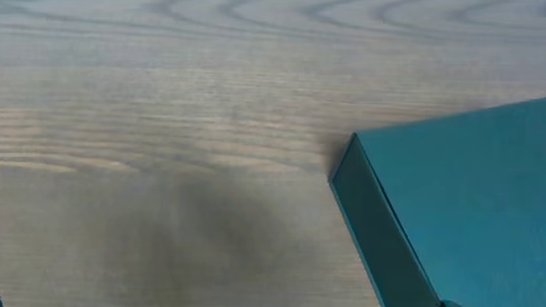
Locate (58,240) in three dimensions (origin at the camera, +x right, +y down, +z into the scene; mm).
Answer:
(-188, 76, 351)

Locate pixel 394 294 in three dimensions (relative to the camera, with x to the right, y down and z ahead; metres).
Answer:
(0.093, 0.110, 0.343)

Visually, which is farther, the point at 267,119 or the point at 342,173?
the point at 267,119

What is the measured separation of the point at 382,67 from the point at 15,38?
1.448 feet

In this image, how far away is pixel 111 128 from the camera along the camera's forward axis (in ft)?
1.40

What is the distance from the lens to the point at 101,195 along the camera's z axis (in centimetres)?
38.1

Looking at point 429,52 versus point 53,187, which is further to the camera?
point 429,52

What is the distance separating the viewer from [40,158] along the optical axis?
394mm

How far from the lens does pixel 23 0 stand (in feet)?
1.71

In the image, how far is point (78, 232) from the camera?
35.8cm

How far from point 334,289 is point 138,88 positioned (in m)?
0.29

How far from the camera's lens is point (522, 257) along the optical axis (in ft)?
1.03

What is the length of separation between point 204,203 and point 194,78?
0.16m

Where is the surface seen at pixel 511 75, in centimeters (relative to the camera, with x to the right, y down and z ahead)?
(28.2, -9.2, 55.3)

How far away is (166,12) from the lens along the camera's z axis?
541mm

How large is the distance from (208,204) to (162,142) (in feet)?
0.28

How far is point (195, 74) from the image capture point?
48.6cm

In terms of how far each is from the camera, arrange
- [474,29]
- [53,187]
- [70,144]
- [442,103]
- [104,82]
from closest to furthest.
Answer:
1. [53,187]
2. [70,144]
3. [104,82]
4. [442,103]
5. [474,29]

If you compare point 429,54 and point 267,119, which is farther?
point 429,54

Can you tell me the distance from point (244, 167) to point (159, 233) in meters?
0.11

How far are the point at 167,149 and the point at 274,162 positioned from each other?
0.353 feet

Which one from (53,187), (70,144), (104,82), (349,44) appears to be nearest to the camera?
(53,187)

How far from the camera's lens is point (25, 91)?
1.439 ft
